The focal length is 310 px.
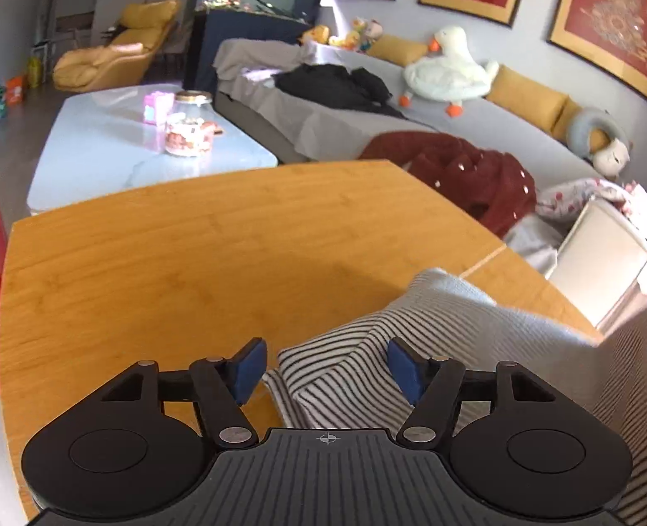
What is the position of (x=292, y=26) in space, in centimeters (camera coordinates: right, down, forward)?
(-26.4, -198.0, 205.2)

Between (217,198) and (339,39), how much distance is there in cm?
243.5

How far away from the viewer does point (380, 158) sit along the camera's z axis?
102.4 cm

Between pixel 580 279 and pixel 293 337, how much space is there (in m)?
0.839

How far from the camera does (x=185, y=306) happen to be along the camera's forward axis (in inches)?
8.06

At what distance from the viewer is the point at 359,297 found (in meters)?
0.258

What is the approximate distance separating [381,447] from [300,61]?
253.5 cm

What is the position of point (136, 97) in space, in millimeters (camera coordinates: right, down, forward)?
(-796, -705, 1013)

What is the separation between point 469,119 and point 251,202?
145.1 cm

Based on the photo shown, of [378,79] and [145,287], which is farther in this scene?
[378,79]

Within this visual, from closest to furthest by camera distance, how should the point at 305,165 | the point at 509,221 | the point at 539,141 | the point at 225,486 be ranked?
1. the point at 225,486
2. the point at 305,165
3. the point at 509,221
4. the point at 539,141

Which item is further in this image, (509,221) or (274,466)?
(509,221)

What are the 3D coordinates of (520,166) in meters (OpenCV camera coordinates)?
(0.645, -0.319, 0.843)

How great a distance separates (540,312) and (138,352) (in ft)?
1.356

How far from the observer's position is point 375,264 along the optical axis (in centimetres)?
30.0

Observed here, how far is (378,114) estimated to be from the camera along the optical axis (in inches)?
53.81

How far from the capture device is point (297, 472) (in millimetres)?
47

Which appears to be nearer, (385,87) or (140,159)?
(140,159)

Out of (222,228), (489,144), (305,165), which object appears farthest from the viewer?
(489,144)

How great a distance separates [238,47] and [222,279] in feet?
7.492

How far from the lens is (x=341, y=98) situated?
131.3 cm

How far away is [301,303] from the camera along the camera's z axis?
0.237m

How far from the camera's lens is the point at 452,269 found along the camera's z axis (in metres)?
0.331
